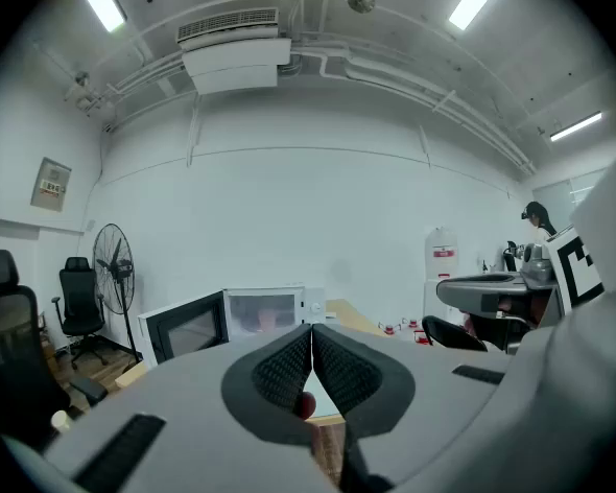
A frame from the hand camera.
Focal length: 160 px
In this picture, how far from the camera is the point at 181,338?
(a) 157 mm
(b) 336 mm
(b)
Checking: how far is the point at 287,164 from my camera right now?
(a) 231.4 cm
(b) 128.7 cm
(b)
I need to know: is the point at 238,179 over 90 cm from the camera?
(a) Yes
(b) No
(a)
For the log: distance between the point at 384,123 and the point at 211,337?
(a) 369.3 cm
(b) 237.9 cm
(b)
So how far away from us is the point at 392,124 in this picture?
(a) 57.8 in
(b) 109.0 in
(a)
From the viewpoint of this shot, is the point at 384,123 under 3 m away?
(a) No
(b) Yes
(b)
